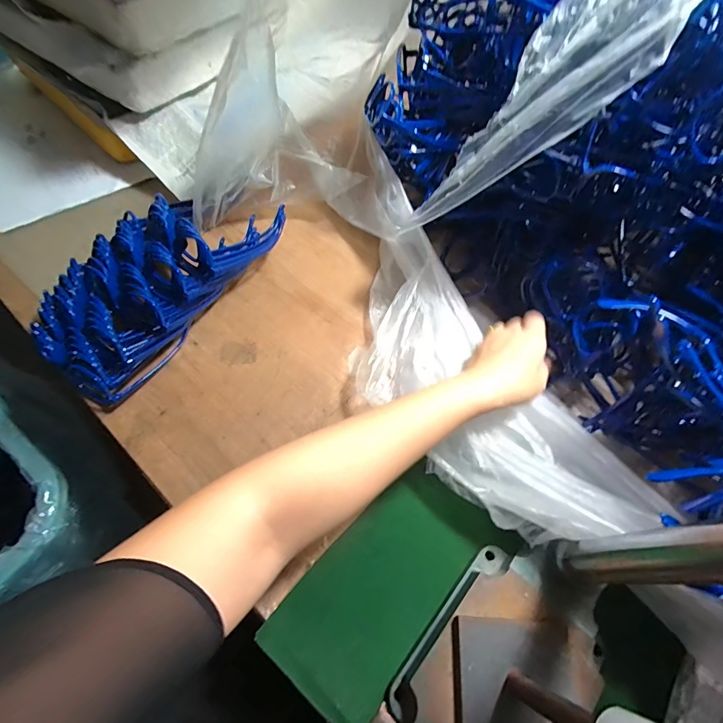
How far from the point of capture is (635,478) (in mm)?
317

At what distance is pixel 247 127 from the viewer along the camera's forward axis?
1.460 ft

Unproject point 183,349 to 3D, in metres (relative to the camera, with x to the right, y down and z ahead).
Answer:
(-0.201, -0.013, 0.443)

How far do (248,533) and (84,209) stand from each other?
54.7 centimetres

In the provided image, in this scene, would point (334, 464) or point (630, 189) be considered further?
point (630, 189)

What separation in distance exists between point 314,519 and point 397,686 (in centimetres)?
16.0

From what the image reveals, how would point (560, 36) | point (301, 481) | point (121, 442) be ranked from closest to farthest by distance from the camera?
point (301, 481) → point (560, 36) → point (121, 442)

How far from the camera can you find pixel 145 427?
1.314ft

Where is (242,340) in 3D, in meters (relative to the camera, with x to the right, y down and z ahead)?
(-0.137, -0.024, 0.454)

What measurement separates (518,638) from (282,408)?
28.1cm

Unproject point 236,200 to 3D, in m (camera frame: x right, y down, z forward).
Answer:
(-0.161, -0.208, 0.506)

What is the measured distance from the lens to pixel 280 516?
24.0 centimetres

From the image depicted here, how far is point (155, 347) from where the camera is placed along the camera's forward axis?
416 millimetres

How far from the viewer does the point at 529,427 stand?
362 mm

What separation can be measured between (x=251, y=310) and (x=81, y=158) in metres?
0.366

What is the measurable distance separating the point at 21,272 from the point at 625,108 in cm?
71.6

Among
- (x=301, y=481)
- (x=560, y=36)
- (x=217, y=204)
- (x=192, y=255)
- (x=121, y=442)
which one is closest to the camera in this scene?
(x=301, y=481)

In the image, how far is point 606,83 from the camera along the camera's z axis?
28.7 centimetres

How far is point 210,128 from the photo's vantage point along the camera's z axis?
0.423 metres

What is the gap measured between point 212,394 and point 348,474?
8.68 inches

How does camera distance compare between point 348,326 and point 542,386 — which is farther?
point 348,326

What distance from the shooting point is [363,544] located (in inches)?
14.11
